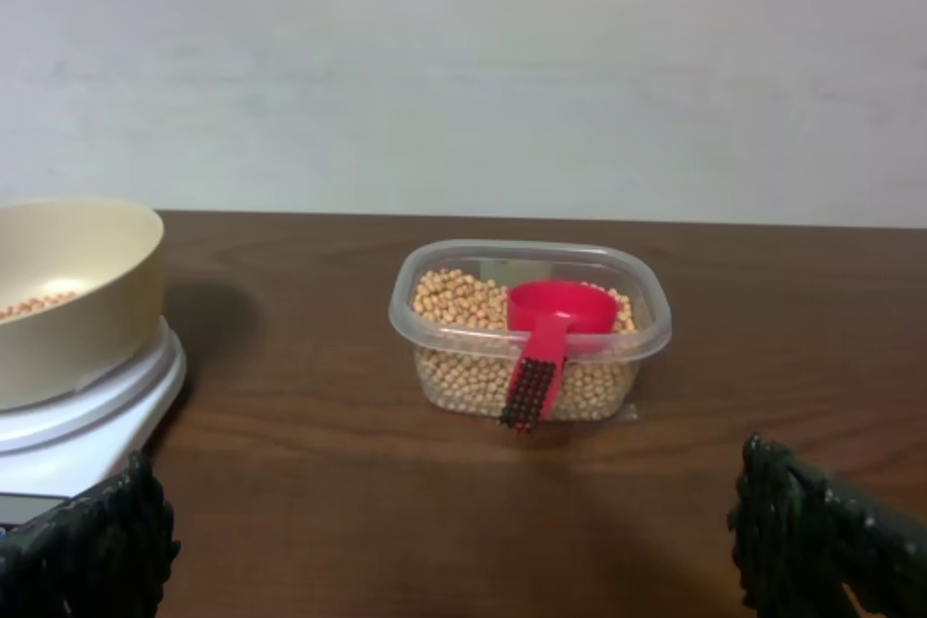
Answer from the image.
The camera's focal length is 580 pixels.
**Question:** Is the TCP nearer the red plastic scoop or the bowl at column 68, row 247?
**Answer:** the red plastic scoop

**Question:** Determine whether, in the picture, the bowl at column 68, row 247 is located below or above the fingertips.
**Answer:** above

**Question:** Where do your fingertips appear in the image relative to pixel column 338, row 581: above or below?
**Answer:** above

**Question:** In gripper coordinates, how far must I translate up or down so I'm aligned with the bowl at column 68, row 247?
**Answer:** down by 2.1 inches

